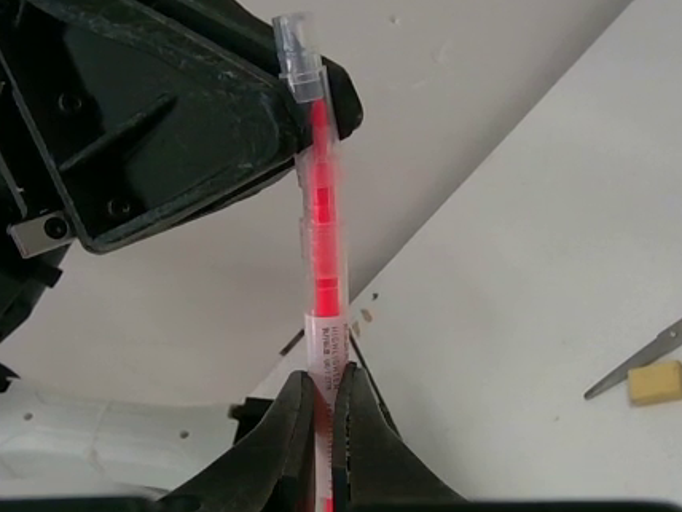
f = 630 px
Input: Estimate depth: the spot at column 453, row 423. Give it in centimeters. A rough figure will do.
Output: About 50 cm.
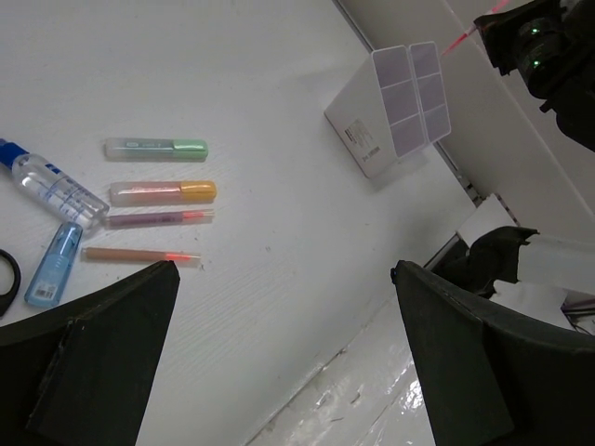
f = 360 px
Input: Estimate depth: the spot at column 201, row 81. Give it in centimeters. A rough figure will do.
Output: About 51 cm.
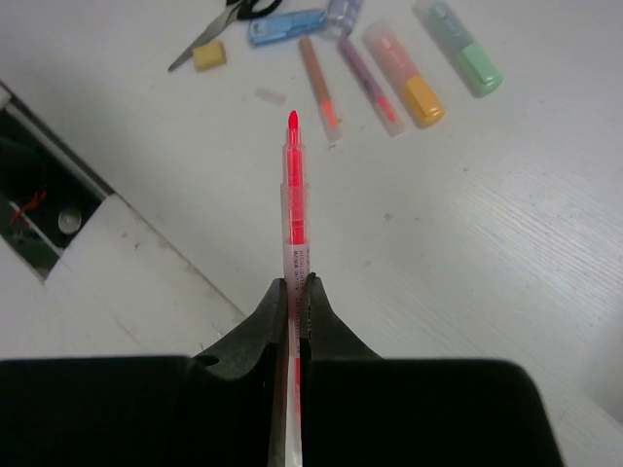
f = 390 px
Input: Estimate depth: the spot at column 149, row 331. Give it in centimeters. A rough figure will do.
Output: About 39 cm.
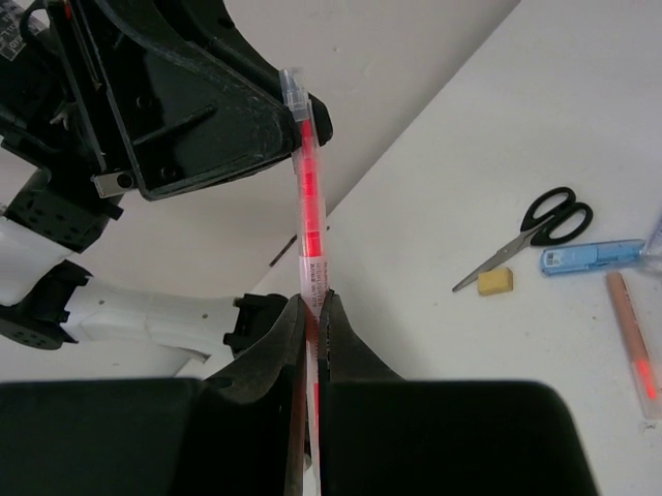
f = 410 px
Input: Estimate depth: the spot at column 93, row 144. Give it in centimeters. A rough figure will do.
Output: About 18 cm.
